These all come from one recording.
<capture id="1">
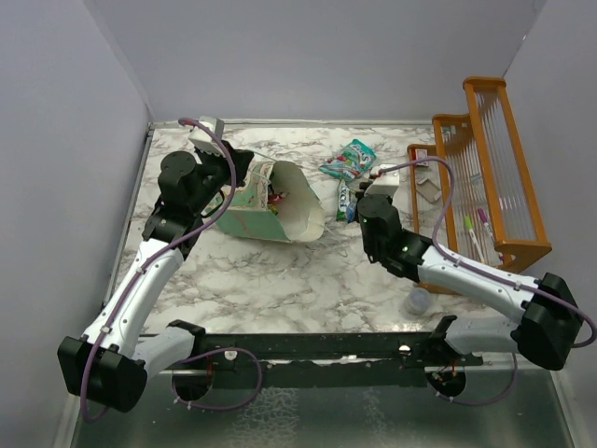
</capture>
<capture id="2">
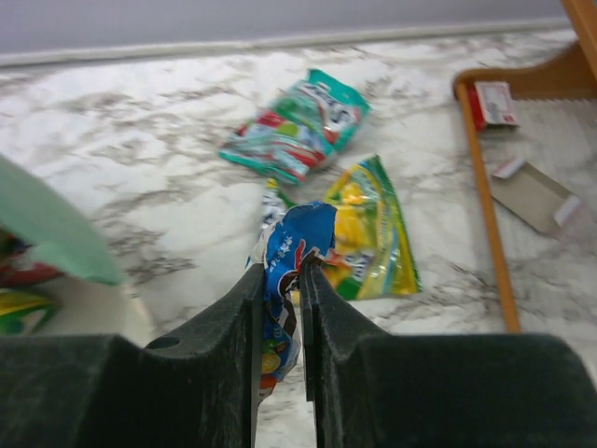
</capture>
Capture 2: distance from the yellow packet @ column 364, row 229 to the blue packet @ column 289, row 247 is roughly 21.8 centimetres
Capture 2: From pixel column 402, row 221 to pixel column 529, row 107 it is 25.2 centimetres.
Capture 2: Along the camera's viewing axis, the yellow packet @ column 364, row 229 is 33.8 centimetres out.
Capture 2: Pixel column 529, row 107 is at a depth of 44.5 centimetres.
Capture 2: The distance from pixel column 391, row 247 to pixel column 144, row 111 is 36.7 centimetres.
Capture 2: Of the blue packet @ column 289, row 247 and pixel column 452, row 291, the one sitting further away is pixel column 452, row 291.
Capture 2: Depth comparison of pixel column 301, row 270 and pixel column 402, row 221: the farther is pixel column 402, row 221.
